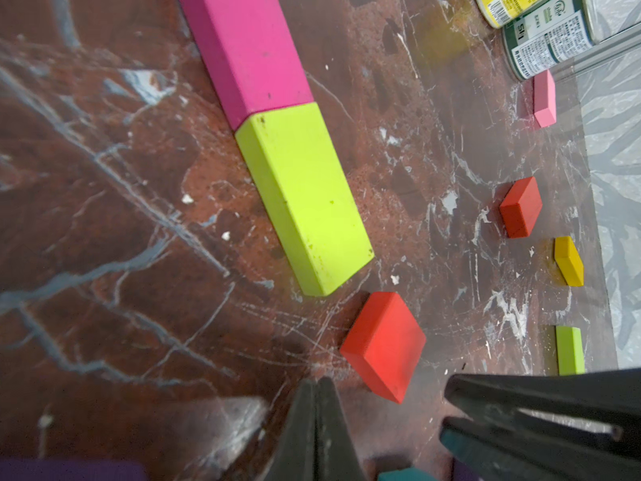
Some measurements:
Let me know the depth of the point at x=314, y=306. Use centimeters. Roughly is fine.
11
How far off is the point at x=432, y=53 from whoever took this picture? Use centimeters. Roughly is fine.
19
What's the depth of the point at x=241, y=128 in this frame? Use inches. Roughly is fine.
3
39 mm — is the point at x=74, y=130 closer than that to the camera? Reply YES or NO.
NO
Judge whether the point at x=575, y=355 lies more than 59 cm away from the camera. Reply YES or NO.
NO
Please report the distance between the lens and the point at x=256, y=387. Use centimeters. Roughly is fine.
9
